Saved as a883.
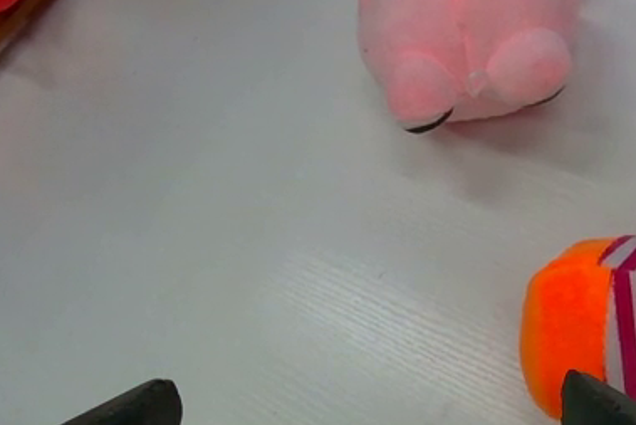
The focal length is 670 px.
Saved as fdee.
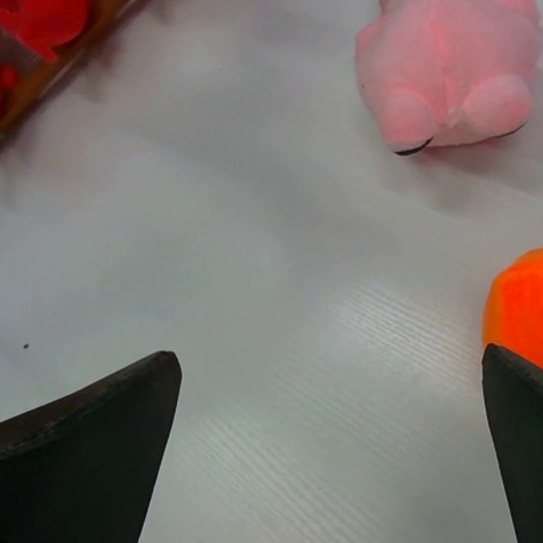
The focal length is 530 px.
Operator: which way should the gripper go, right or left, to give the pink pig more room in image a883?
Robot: Left.
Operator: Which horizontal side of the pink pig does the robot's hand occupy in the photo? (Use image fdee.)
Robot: Left.
